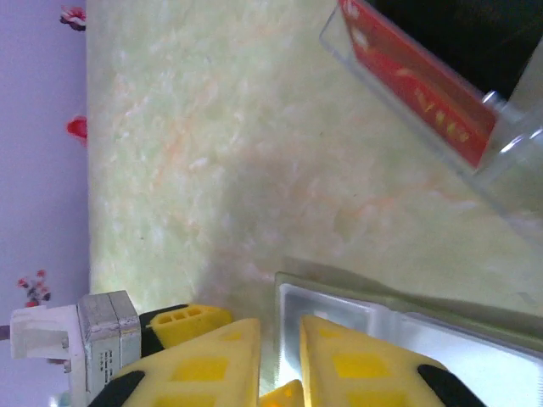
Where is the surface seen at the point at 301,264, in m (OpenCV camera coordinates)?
(0.018, 0.040, 0.219)

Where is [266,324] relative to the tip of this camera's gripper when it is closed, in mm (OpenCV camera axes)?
(-7, 53, 153)

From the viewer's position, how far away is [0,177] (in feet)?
1.621

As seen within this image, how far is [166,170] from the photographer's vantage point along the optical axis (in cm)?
33.5

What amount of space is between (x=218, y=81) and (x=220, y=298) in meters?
0.182

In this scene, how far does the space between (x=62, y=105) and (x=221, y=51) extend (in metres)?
0.412

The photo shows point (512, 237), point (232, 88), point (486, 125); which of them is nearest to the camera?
point (486, 125)

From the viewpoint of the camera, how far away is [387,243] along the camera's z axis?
17.7cm

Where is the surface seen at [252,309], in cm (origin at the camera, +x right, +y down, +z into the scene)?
(-1.7, 8.2, 25.6)

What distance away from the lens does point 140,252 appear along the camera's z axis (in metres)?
0.388

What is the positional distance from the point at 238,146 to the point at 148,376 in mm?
208

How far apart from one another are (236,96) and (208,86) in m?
0.039

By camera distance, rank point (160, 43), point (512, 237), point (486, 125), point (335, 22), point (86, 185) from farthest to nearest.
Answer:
1. point (86, 185)
2. point (160, 43)
3. point (335, 22)
4. point (512, 237)
5. point (486, 125)

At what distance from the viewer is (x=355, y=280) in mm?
192

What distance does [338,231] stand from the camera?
198 millimetres

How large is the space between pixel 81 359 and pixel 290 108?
7.09 inches

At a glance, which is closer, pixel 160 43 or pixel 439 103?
pixel 439 103

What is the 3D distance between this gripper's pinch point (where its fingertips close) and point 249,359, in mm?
25

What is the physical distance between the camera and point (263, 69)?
0.233m

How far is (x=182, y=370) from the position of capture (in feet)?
0.232

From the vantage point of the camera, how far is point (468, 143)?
0.133m

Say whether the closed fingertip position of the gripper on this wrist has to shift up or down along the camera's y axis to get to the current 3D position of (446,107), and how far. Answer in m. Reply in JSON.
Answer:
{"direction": "up", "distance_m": 0.073}

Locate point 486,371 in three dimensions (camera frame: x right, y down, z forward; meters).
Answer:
(0.090, 0.071, 0.138)

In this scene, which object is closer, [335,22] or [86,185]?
[335,22]

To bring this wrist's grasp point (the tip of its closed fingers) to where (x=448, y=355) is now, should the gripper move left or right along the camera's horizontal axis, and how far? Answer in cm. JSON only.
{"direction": "right", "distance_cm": 7.7}

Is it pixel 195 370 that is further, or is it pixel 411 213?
pixel 411 213

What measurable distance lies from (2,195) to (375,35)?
58.7 centimetres
